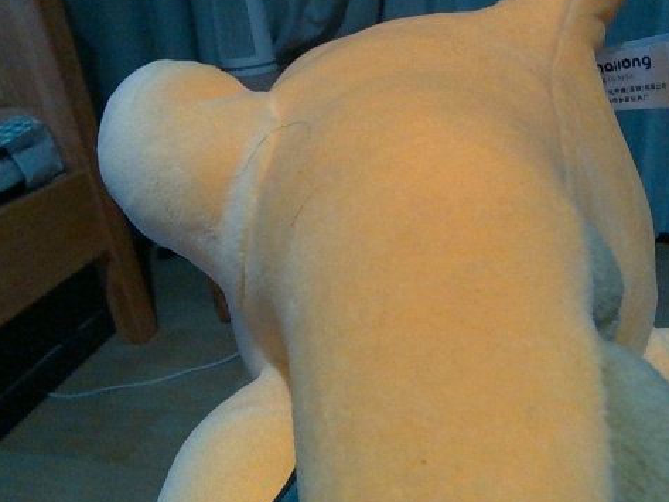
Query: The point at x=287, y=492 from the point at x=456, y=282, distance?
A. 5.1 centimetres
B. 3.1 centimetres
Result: B
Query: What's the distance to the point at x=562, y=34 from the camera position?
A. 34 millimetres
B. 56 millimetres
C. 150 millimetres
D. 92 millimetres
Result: C
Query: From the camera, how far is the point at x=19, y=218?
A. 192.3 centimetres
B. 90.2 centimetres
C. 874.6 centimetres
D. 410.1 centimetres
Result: B
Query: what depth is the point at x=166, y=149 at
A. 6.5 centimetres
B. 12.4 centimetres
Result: B
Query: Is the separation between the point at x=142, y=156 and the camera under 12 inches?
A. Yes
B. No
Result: A
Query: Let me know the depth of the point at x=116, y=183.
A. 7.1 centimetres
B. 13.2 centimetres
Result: B
